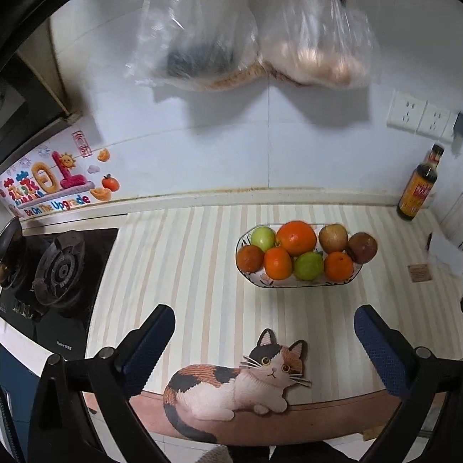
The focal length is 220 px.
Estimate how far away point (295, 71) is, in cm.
22.9
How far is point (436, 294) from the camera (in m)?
0.395
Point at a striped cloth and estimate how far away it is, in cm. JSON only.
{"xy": [173, 258], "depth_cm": 46.9}
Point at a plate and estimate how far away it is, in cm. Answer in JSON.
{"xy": [259, 279], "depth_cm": 42.4}
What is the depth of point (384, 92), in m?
0.307
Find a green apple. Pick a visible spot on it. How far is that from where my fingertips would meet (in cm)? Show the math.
Where the fingertips would meet: pixel (262, 298), depth ≈ 13.1 cm
Green apple: pixel (308, 266), depth ≈ 39.3 cm
Forward = object depth - fingertip depth = 39.3 - 13.1 = 26.2 cm
Right of the fingertips ≈ 8.4 cm
Down from the fingertips ≈ 1.0 cm
Distance = √(forward² + right² + down²) = √(26.2² + 8.4² + 1.0²) = 27.5 cm
